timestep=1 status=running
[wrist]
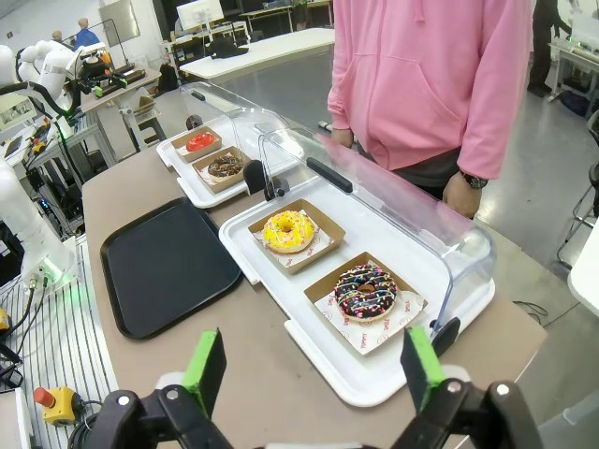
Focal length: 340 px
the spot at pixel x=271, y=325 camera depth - 20.1 inches.
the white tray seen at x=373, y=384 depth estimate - 15.9 inches.
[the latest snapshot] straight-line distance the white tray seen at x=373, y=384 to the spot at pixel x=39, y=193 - 85.0 inches.
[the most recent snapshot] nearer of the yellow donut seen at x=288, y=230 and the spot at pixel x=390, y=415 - The spot at pixel x=390, y=415.
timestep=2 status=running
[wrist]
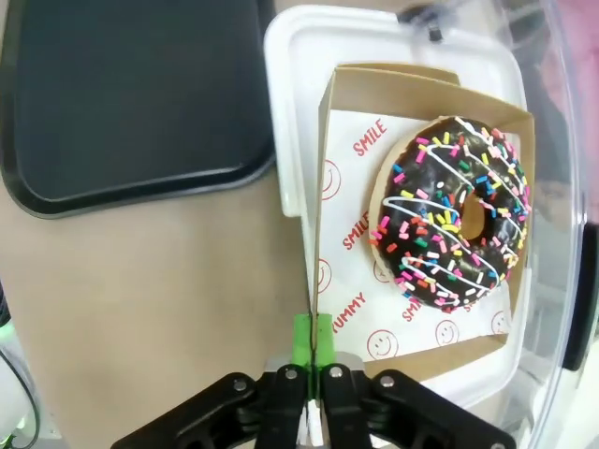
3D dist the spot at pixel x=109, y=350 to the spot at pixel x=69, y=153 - 7.1 inches.
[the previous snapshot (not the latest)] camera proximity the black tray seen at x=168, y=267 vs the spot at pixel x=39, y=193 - The black tray seen at x=168, y=267.
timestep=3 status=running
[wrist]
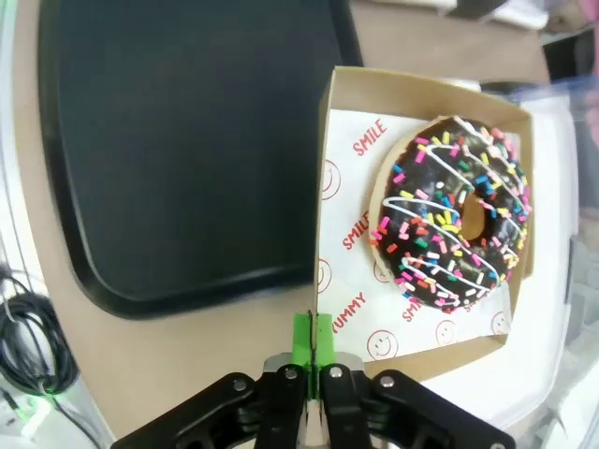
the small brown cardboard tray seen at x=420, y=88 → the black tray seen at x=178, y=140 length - 6.9 inches.
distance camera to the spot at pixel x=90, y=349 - 10.0 inches.
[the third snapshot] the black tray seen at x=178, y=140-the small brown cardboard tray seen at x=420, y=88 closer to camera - The small brown cardboard tray.
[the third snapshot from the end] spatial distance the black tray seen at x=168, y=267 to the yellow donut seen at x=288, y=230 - 10.6 inches.
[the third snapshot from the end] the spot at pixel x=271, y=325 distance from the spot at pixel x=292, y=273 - 3.9 inches.
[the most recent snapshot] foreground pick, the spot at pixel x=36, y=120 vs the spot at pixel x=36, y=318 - The spot at pixel x=36, y=120.
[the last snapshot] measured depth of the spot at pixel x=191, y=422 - 3.0 inches.
